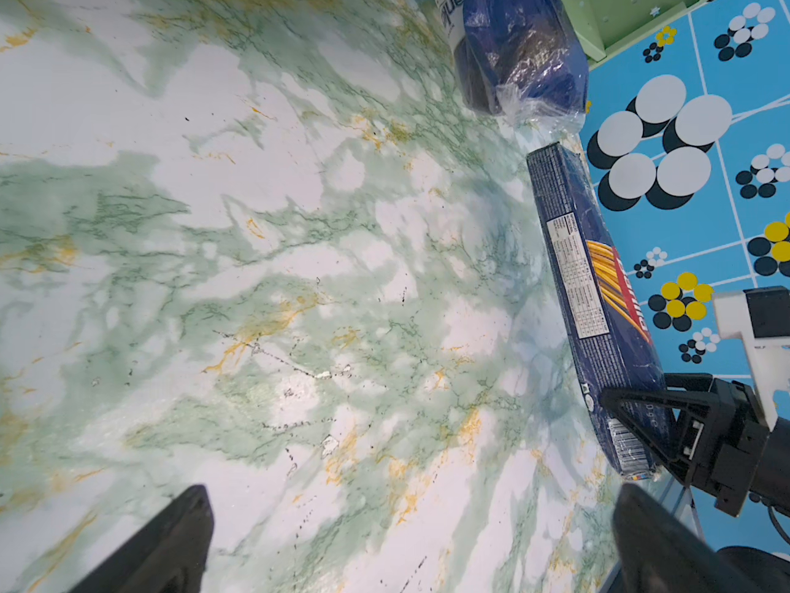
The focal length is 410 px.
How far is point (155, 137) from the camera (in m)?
0.203
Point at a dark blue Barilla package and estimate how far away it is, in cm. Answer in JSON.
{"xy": [616, 360], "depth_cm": 34.2}
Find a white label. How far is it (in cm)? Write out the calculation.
Position in the image: (583, 296)
Edge pixels: (560, 217), (594, 335)
Apparent size = √((594 − 560)² + (335 − 217)²) = 123 px
Physical size ≈ 10.1 cm
Depth = focal length × physical size ÷ apparent size = 410 × 10.1 ÷ 123 = 33.7 cm
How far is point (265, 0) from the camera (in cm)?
27.9
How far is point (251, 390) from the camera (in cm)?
20.6
